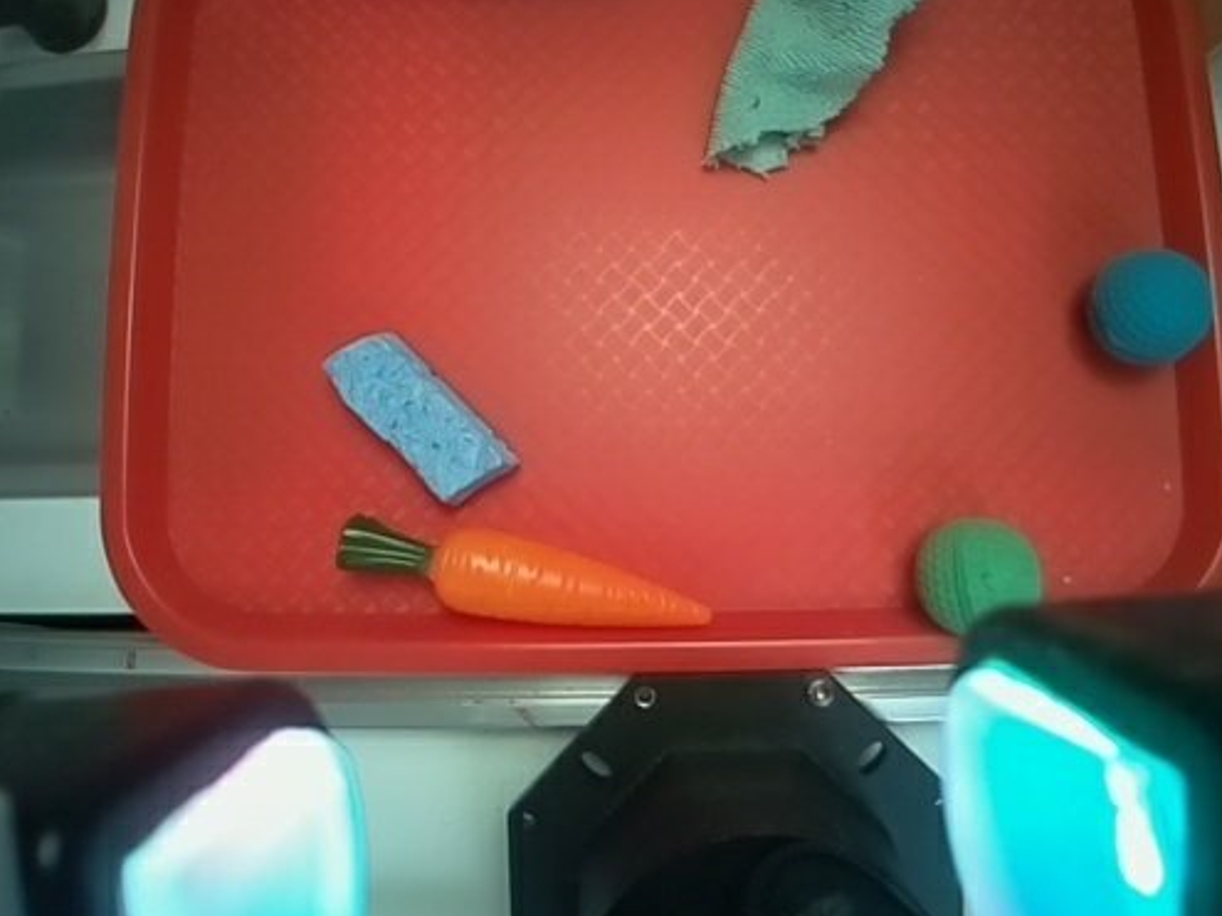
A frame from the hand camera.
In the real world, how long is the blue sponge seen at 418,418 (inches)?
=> ~2.9 in.
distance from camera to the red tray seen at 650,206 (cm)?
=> ~32.1 cm.
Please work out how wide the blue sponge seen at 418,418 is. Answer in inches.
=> ~1.2 in.
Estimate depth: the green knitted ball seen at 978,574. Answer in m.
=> ~0.276 m.
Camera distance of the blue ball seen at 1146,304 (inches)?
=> ~11.4 in.
